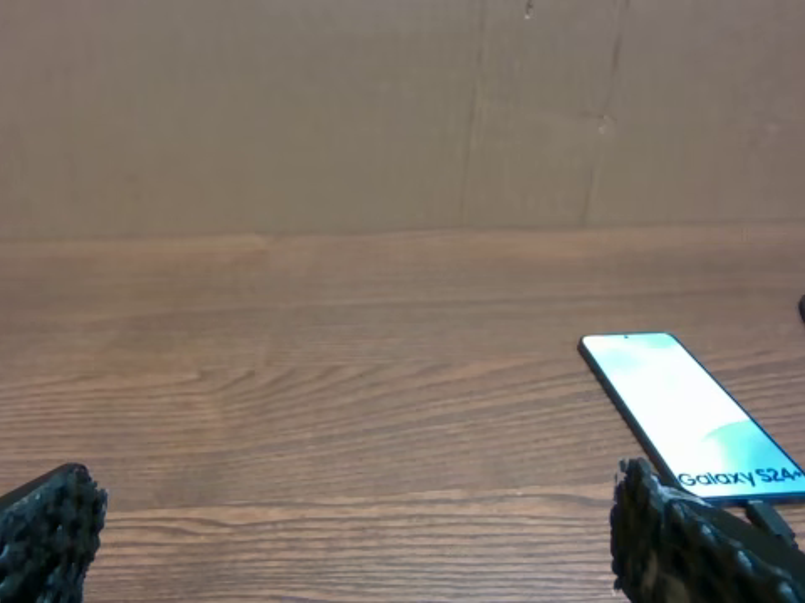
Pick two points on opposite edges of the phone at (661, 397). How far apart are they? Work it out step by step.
True size: about 15.5 cm
Edge pixels: (601, 335), (760, 500)
Size in the image = sqrt((760 - 601)^2 + (500 - 335)^2) = 229 px
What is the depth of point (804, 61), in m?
0.567
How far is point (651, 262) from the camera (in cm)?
55.4
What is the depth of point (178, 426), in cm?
35.1
